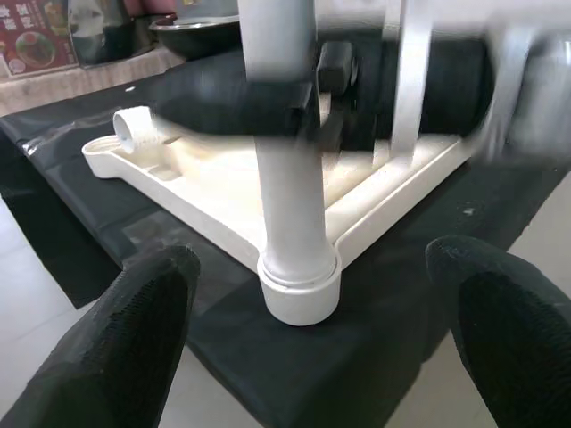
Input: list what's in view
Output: White plastic frame with a vertical tube, black covering under it, dark gripper fingers, a blurry black and white object up close, and a dark pan-like item and red printed picture in the back.
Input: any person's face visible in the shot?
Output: no, none visible
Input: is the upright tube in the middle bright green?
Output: No, the upright tube is white.
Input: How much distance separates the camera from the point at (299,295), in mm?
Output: It's 223 mm away.
